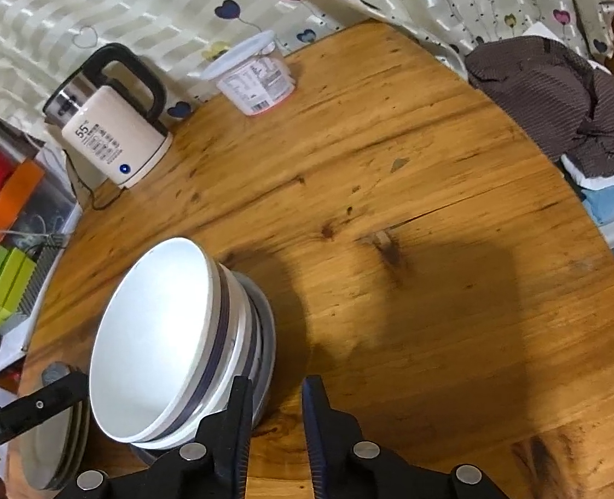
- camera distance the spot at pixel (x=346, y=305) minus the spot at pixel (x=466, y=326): 0.04 meters
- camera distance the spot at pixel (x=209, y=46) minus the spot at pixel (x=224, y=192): 0.22 meters
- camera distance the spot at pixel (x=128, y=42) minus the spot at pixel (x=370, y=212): 0.25 meters
